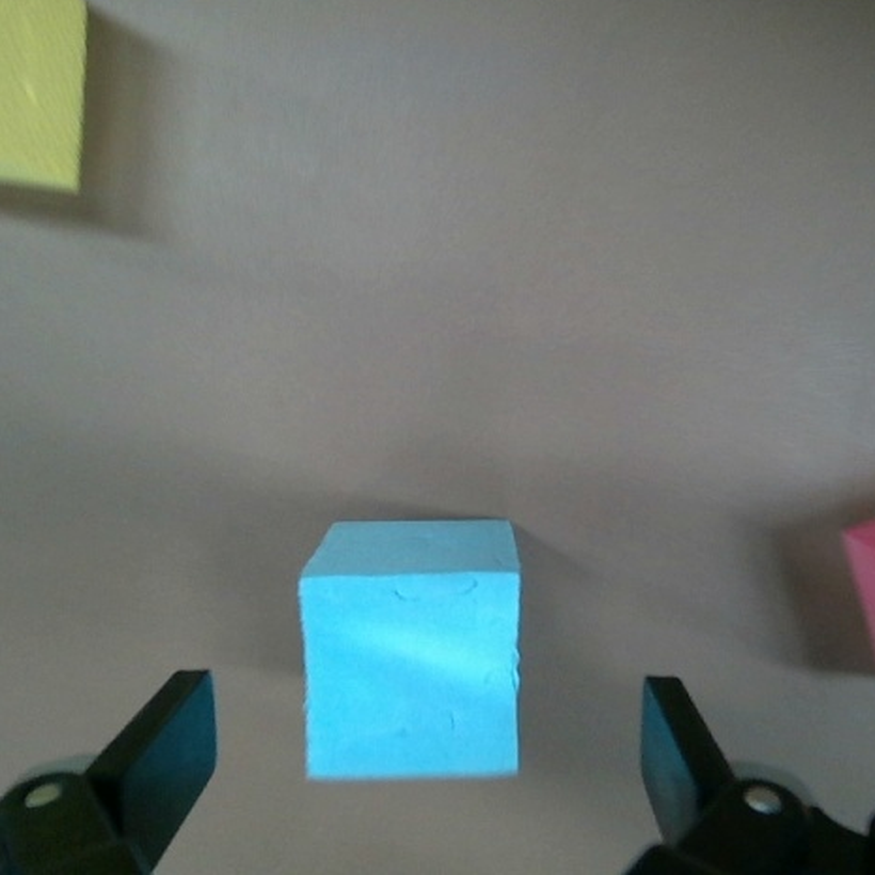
Query: How far is it from the fingertips to the block near (x=413, y=650)?
Result: The block near (x=413, y=650) lies roughly 3.6 cm from the fingertips.
